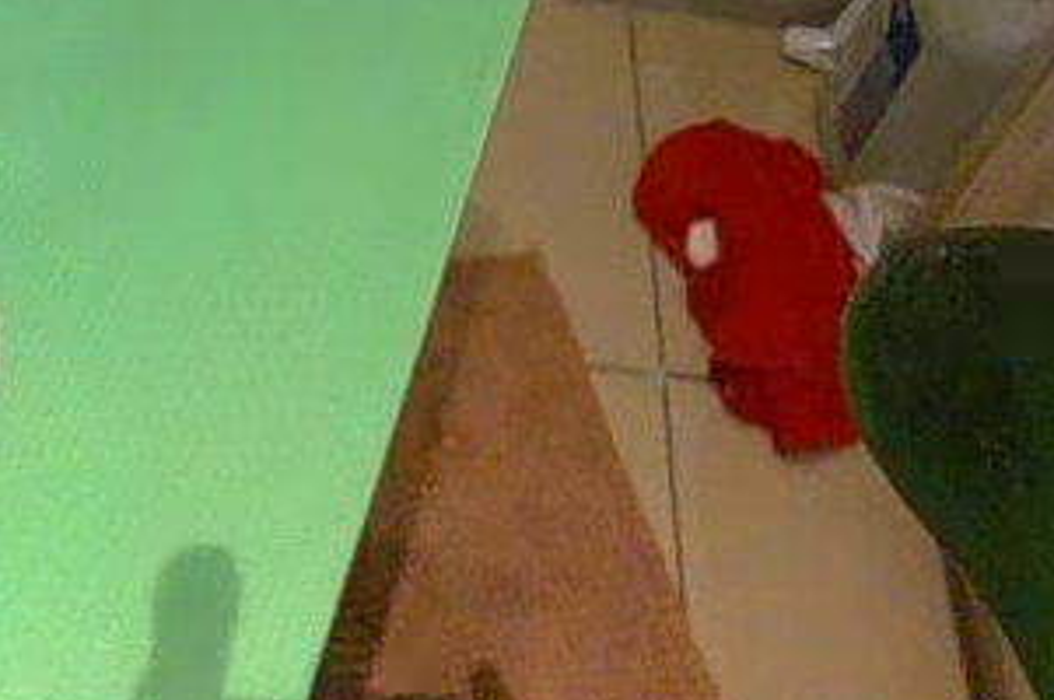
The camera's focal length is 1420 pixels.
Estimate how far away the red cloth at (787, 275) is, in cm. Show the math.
True size ≈ 11.5 cm
Edge pixels: (696, 318), (848, 248)
Size in pixels = √((848 − 696)² + (318 − 248)²) = 167 px
Depth = focal length × true size ÷ size in pixels = 1420 × 11.5 ÷ 167 = 97.8 cm
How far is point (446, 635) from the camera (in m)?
0.83
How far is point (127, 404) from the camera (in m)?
0.31
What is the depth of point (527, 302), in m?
0.97
